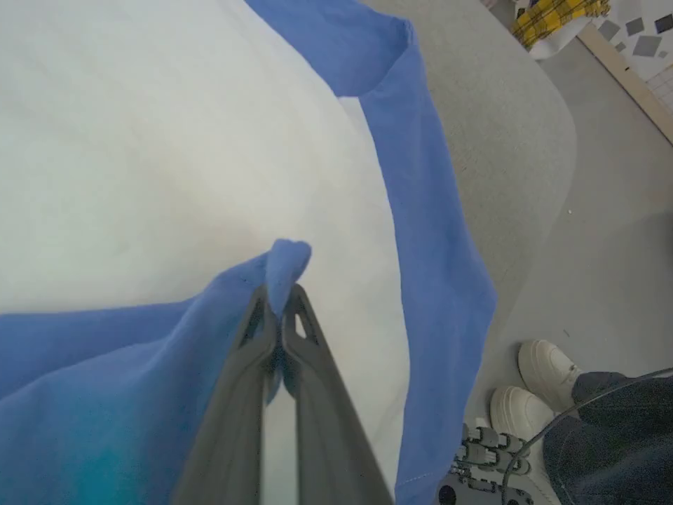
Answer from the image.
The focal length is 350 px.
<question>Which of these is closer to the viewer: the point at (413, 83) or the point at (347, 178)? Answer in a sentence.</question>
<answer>For the point at (413, 83) versus the point at (347, 178), closer to the camera is the point at (347, 178).</answer>
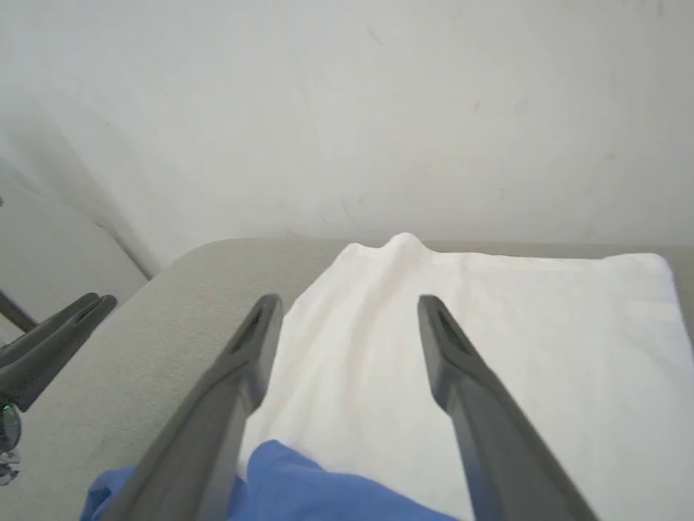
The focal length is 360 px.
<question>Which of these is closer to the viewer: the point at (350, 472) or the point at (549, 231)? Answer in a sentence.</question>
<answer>For the point at (350, 472) versus the point at (549, 231), closer to the camera is the point at (350, 472).</answer>
